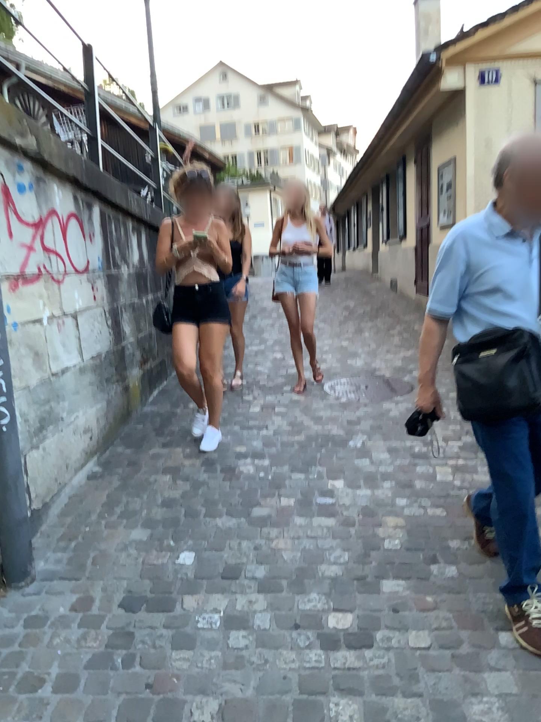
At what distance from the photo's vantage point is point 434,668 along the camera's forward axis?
183cm

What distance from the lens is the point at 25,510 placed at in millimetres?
2311

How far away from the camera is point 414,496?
299cm

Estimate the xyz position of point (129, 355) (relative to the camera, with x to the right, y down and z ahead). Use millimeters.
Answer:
(-1022, 17, 4395)

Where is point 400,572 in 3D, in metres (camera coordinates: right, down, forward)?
(0.51, 0.85, 2.34)

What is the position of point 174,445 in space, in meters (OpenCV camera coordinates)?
(-0.60, 0.59, 3.80)

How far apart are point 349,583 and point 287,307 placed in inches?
114

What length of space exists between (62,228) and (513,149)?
2215mm

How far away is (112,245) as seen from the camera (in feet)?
13.4

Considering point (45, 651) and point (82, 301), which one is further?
point (82, 301)

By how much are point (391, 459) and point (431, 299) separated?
162cm

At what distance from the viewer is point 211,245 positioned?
361 centimetres

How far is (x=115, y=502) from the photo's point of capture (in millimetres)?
3031

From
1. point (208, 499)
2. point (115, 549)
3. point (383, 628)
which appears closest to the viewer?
point (383, 628)

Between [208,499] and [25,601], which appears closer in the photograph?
[25,601]

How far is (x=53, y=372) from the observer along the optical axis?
292 cm

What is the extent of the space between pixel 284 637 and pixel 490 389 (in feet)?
3.43

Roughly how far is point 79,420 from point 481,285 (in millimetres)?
2236

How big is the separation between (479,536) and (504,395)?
2.66 feet

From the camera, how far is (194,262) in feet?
11.6

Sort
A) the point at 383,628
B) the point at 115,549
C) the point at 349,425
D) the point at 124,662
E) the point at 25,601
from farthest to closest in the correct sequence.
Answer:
the point at 349,425
the point at 115,549
the point at 25,601
the point at 383,628
the point at 124,662

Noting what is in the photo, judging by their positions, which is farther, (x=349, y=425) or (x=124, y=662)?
(x=349, y=425)

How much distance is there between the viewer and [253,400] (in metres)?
4.72
